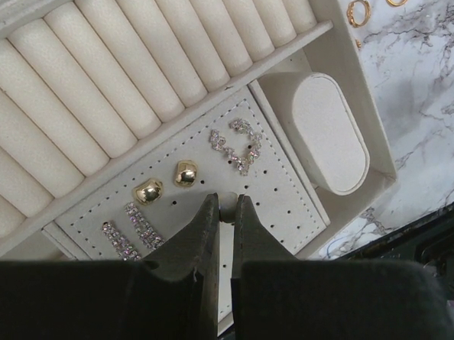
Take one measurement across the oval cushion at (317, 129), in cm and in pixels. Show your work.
Physical size ≈ 3.6 cm
Endpoints: (290, 143), (351, 112)
Size in pixels = √((351 − 290)² + (143 − 112)²) = 68 px
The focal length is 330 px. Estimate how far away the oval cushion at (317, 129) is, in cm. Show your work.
Depth = focal length × physical size / size in pixels = 330 × 3.6 / 68 = 17.5 cm
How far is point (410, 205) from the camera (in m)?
0.345
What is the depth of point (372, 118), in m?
0.178
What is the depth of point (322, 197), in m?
0.194
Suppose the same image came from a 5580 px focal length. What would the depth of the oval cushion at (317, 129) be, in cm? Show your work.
Depth = focal length × physical size / size in pixels = 5580 × 3.6 / 68 = 295.4 cm
